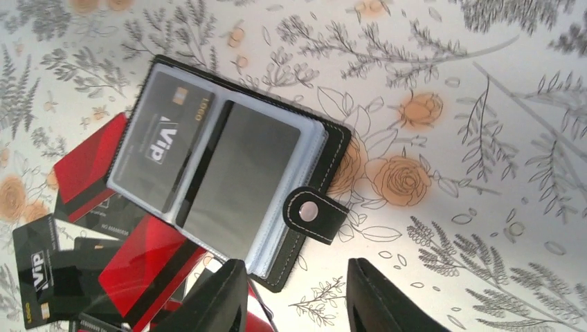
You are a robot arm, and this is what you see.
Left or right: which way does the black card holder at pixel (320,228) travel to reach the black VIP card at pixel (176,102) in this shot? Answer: left
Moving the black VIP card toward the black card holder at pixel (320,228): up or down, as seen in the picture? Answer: down
